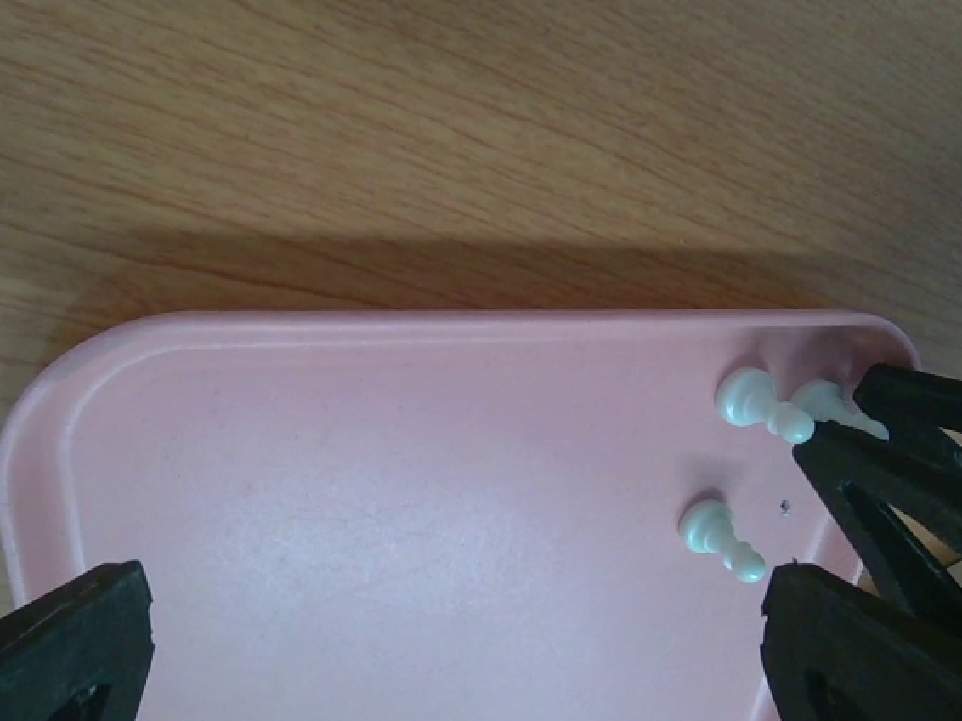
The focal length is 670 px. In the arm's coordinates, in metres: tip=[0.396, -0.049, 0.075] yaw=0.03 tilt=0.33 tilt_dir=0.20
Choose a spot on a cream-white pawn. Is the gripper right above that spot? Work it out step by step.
Cream-white pawn: pixel (820, 397)
Going straight down, the gripper lands at: (373, 427)
Gap right in the image ≈ 0.121 m
Gap up in the image ≈ -0.008 m (as if seen from straight overhead; perspective puts the point's pixel above the landing spot)
Image right, in the arm's axes = (cos(yaw), sin(yaw)) = (cos(0.03), sin(0.03)) = (1.000, 0.030)
Image up, in the arm's axes = (-sin(yaw), cos(yaw)) = (-0.030, 1.000)
Move = gap right * image right + gap up * image up = 0.121 * (1.000, 0.030) + (-0.008) * (-0.030, 1.000) = (0.121, -0.004) m
New position = tip + move = (0.396, -0.049) + (0.121, -0.004) = (0.517, -0.053) m
Distance to move = sqrt(0.121^2 + (-0.004)^2) = 0.121 m
Lined up (within 0.02 m)? 0.121 >= 0.02, so no
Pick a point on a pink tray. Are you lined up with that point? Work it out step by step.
Pink tray: pixel (400, 522)
Going straight down, the gripper lands at: (373, 427)
Gap right in the image ≈ 0.005 m
Gap up in the image ≈ -0.027 m
Image right, in the arm's axes = (cos(yaw), sin(yaw)) = (cos(0.03), sin(0.03)) = (1.000, 0.030)
Image up, in the arm's axes = (-sin(yaw), cos(yaw)) = (-0.030, 1.000)
Move = gap right * image right + gap up * image up = 0.005 * (1.000, 0.030) + (-0.027) * (-0.030, 1.000) = (0.006, -0.027) m
New position = tip + move = (0.396, -0.049) + (0.006, -0.027) = (0.402, -0.076) m
Distance to move = sqrt(0.006^2 + (-0.027)^2) = 0.028 m
Lined up (within 0.02 m)? 0.028 >= 0.02, so no
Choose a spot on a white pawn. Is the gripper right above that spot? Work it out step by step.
White pawn: pixel (748, 400)
Going straight down, the gripper lands at: (373, 427)
Gap right in the image ≈ 0.096 m
Gap up in the image ≈ -0.005 m (as if seen from straight overhead; perspective puts the point's pixel above the landing spot)
Image right, in the arm's axes = (cos(yaw), sin(yaw)) = (cos(0.03), sin(0.03)) = (1.000, 0.030)
Image up, in the arm's axes = (-sin(yaw), cos(yaw)) = (-0.030, 1.000)
Move = gap right * image right + gap up * image up = 0.096 * (1.000, 0.030) + (-0.005) * (-0.030, 1.000) = (0.096, -0.002) m
New position = tip + move = (0.396, -0.049) + (0.096, -0.002) = (0.492, -0.051) m
Distance to move = sqrt(0.096^2 + (-0.002)^2) = 0.096 m
Lined up (within 0.02 m)? 0.096 >= 0.02, so no
